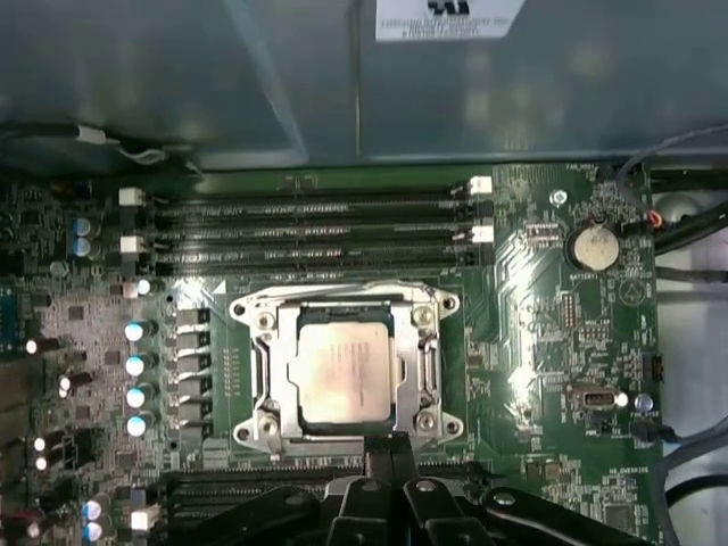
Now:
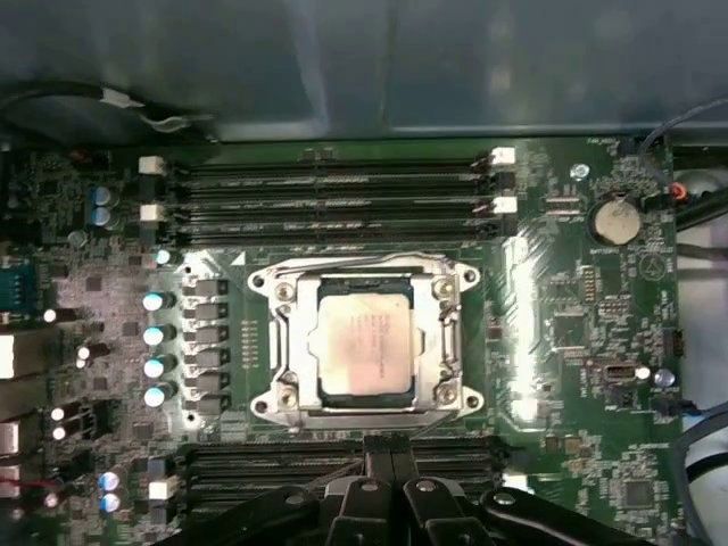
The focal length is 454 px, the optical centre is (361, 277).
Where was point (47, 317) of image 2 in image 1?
[29, 348]
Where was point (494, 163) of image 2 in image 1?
[471, 192]
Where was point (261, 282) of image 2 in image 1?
[241, 311]
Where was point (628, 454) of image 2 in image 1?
[608, 478]
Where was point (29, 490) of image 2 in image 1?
[10, 521]
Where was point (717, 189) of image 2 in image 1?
[696, 212]
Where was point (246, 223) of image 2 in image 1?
[226, 252]
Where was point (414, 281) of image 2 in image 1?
[394, 309]
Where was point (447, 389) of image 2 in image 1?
[427, 416]
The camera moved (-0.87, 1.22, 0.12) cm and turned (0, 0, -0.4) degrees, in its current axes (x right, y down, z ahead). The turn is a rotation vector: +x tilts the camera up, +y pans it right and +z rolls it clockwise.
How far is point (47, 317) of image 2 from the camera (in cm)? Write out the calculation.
In image 1: (29, 348)
Lens distortion: small
Corrected for the turn = (29, 348) rotated by (0, 0, 0.4) degrees = (29, 346)
Parallax in y = 346 - 317 = 29 px
Pixels from centre = 346 - 277 = 69 px
Depth = (focal length · move down - pixels from centre · move ahead) / parallax = (454 · 1.22 - 69 · 0.12) / 29 = (553.88 - 8.28) / 29 = 545.6 / 29 = 18.8 cm
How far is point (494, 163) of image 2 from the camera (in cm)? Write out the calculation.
In image 1: (471, 192)
Lens distortion: small
Corrected for the turn = (471, 192) rotated by (0, 0, 0.4) degrees = (472, 193)
Parallax in y = 193 - 163 = 30 px
Pixels from centre = 193 - 277 = -84 px
Depth = (focal length · move down - pixels from centre · move ahead) / parallax = (454 · 1.22 - (-84) · 0.12) / 30 = (553.88 - (-10.08)) / 30 = 563.96 / 30 = 18.8 cm
